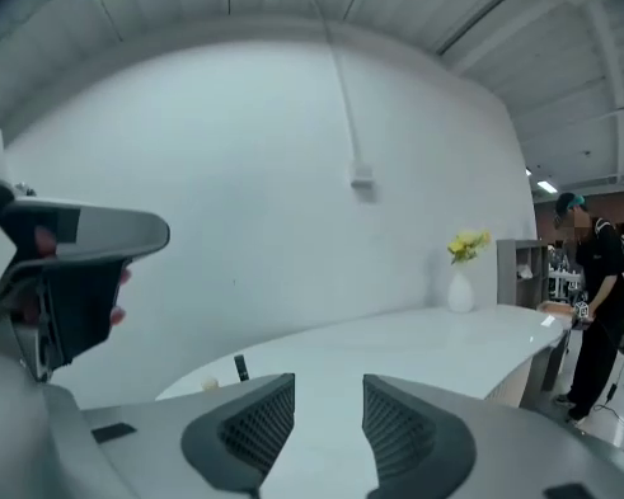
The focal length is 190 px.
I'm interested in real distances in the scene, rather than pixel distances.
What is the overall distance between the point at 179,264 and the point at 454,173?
1406 millimetres

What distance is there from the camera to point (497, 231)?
0.986 metres

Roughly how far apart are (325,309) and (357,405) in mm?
456

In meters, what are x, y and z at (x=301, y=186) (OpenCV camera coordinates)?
(-0.040, -0.246, 0.737)

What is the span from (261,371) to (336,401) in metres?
0.225

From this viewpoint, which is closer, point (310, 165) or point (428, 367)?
point (428, 367)

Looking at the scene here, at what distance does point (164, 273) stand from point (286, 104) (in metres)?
0.830

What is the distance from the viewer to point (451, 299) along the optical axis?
62.4cm

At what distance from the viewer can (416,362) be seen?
1.171 ft

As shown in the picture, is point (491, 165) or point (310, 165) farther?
point (491, 165)

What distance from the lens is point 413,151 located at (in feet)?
2.834

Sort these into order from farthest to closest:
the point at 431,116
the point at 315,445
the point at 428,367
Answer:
the point at 431,116 → the point at 428,367 → the point at 315,445

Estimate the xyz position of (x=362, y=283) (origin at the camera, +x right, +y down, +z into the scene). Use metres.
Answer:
(0.208, 0.138, 0.753)

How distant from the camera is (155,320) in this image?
578 millimetres

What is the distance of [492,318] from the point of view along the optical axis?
49.0cm

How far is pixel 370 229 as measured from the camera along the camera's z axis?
77.9 centimetres

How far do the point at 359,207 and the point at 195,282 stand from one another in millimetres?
691

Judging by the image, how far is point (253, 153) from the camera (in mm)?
709

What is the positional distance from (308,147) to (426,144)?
656 mm

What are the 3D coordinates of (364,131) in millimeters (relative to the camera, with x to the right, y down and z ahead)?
(228, -551, 812)

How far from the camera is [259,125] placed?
0.721 meters

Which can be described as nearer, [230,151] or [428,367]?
[428,367]

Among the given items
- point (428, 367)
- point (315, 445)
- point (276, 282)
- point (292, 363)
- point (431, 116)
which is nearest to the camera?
point (315, 445)
